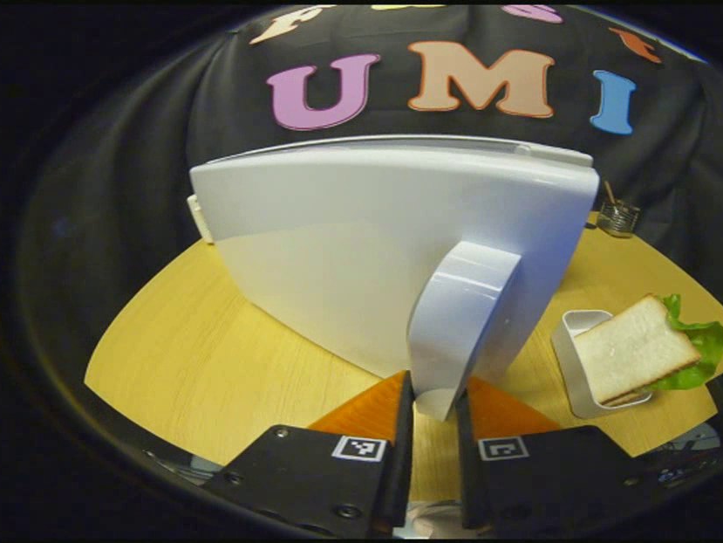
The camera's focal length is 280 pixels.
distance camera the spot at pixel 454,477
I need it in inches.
Close to 6.2 in.
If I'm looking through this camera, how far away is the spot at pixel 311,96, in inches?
Estimated at 22.5 in.
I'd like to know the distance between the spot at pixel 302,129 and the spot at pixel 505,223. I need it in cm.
~72.3 cm
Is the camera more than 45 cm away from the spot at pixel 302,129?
yes
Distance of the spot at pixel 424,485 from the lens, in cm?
The spot at pixel 424,485 sits about 15.6 cm away.
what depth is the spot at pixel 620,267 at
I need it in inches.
About 14.1 in.
